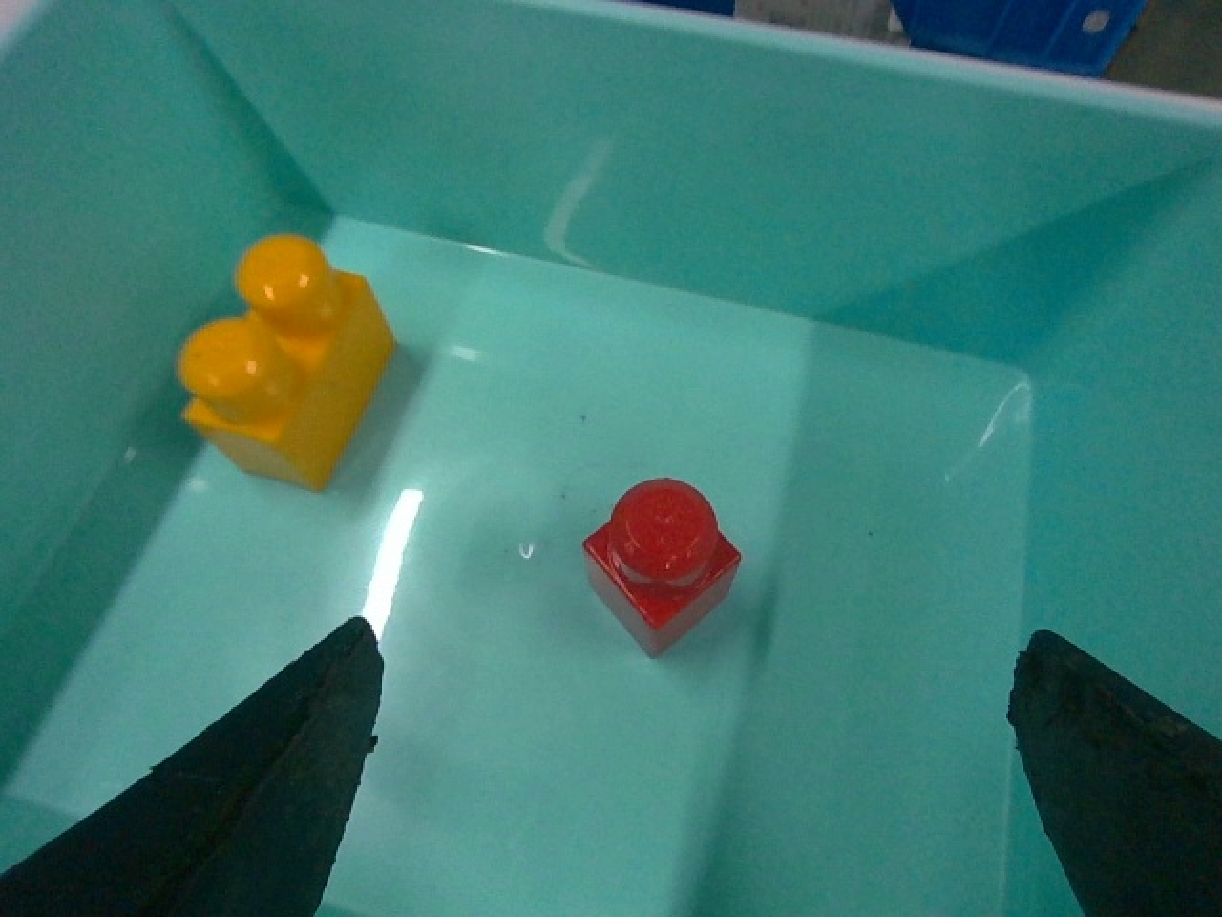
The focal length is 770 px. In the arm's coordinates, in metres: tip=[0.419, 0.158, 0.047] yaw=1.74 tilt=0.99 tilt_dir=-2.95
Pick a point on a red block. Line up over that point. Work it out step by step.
Red block: pixel (663, 562)
Spot straight below the gripper: (664, 762)
Gap right in the image ≈ -0.002 m
Gap up in the image ≈ 0.037 m
Image right, in the arm's axes = (cos(yaw), sin(yaw)) = (cos(1.74), sin(1.74)) = (-0.168, 0.986)
Image up, in the arm's axes = (-sin(yaw), cos(yaw)) = (-0.986, -0.168)
Move = gap right * image right + gap up * image up = -0.002 * (-0.168, 0.986) + 0.037 * (-0.986, -0.168) = (-0.036, -0.008) m
New position = tip + move = (0.419, 0.158) + (-0.036, -0.008) = (0.383, 0.150) m
Length of the move = sqrt((-0.036)^2 + (-0.008)^2) = 0.037 m
Lined up before moving (within 0.02 m)? 0.037 >= 0.02, so no
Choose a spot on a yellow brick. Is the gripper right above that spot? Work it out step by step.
Yellow brick: pixel (283, 383)
Spot straight below the gripper: (664, 762)
Gap right in the image ≈ -0.105 m
Gap up in the image ≈ 0.089 m
Image right, in the arm's axes = (cos(yaw), sin(yaw)) = (cos(1.74), sin(1.74)) = (-0.168, 0.986)
Image up, in the arm's axes = (-sin(yaw), cos(yaw)) = (-0.986, -0.168)
Move = gap right * image right + gap up * image up = -0.105 * (-0.168, 0.986) + 0.089 * (-0.986, -0.168) = (-0.070, -0.118) m
New position = tip + move = (0.419, 0.158) + (-0.070, -0.118) = (0.349, 0.040) m
Length of the move = sqrt((-0.070)^2 + (-0.118)^2) = 0.137 m
Lined up (within 0.02 m)? 0.137 >= 0.02, so no
